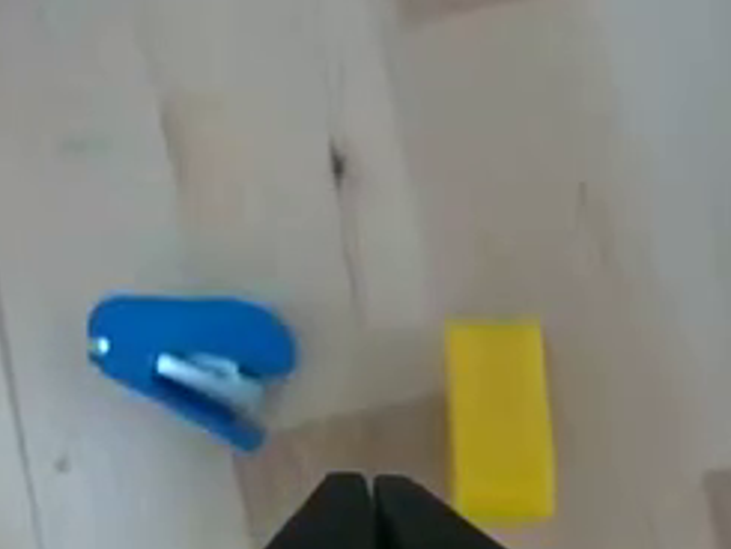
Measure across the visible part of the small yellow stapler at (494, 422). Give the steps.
Physical span ≈ 1.8 cm
Opposite edges: (449, 424), (551, 421)
Apparent span = √((551 − 449)² + (424 − 421)²) = 102 px
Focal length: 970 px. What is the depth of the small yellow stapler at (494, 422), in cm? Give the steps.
Distance from the camera = focal length × physical span ÷ apparent span = 970 × 1.8 ÷ 102 = 17.1 cm
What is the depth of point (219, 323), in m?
0.18
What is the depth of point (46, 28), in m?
0.20
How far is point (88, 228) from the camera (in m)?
0.20
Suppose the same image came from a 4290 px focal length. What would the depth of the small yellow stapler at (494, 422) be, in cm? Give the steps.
Distance from the camera = focal length × physical span ÷ apparent span = 4290 × 1.8 ÷ 102 = 75.7 cm
